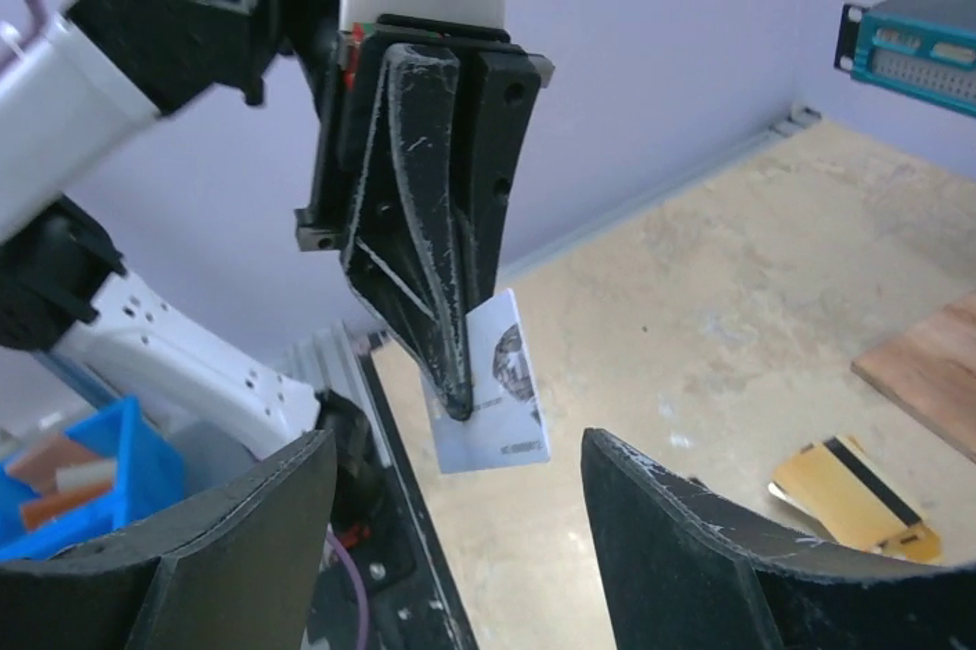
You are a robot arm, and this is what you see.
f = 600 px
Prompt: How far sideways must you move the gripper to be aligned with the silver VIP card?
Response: right 0.012m

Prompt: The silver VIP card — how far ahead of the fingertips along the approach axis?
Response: 0.031m

